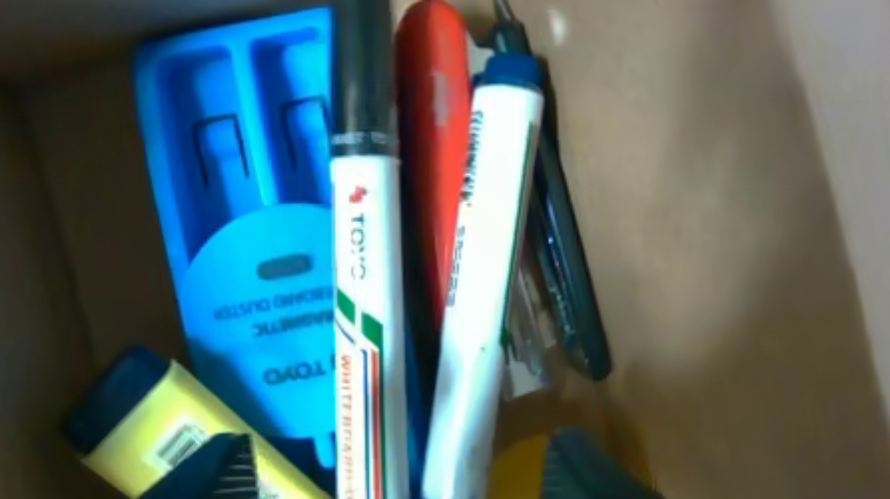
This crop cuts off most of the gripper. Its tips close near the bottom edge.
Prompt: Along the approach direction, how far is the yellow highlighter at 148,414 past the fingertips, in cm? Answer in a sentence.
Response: The yellow highlighter at 148,414 lies ahead of the gripper tips, along the gripper axis, by 2.9 cm.

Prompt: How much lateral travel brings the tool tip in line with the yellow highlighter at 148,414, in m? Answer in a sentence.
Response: The off-center distance of the yellow highlighter at 148,414 from the gripper centerline is 0.048 m left.

